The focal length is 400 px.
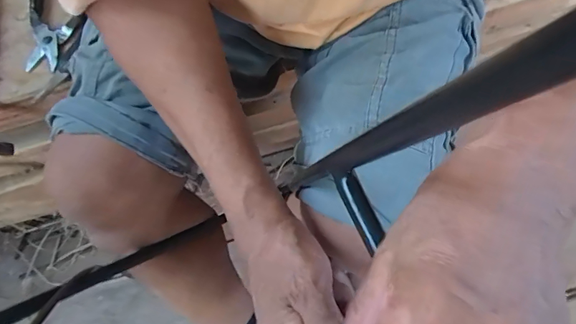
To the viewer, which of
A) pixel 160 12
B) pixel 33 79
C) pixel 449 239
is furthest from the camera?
pixel 33 79

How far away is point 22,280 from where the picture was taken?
717 mm

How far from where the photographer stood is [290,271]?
0.24m

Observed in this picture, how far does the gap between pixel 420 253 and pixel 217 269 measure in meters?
0.37

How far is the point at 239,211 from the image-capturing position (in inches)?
10.70

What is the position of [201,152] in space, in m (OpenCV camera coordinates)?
(-0.060, -0.007, 0.282)

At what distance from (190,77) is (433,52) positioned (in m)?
0.20

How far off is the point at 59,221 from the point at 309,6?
25.84 inches

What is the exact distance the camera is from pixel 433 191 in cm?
17.6

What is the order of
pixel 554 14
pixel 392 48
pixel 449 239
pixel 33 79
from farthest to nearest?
1. pixel 554 14
2. pixel 33 79
3. pixel 392 48
4. pixel 449 239

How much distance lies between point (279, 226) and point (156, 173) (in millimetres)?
171

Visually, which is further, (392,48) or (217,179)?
(392,48)

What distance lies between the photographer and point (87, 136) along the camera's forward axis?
1.150ft

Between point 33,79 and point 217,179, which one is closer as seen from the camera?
point 217,179

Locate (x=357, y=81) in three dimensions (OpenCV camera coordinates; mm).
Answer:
(57, -66, 329)

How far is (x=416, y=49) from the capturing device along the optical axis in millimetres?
322

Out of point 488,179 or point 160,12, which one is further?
point 160,12

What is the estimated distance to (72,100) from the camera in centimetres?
36.9

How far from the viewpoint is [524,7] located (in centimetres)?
67.9

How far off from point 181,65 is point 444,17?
0.23 meters

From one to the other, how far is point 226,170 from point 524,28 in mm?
656

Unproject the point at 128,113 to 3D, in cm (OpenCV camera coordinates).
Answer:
(-14.2, -4.3, 36.2)

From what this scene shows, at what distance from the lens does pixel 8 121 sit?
519 mm
